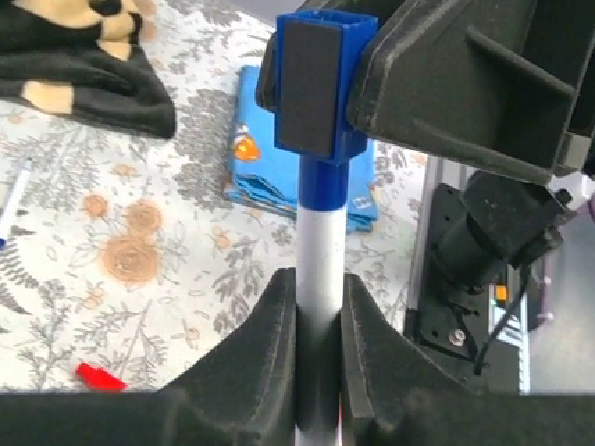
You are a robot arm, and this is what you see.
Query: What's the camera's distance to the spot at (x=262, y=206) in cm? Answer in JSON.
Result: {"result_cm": 54.9}
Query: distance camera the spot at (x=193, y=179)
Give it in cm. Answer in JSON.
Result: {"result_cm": 54.0}
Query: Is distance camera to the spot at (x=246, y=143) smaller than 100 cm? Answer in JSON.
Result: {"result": true}
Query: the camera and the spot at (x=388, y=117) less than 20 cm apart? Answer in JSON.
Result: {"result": true}
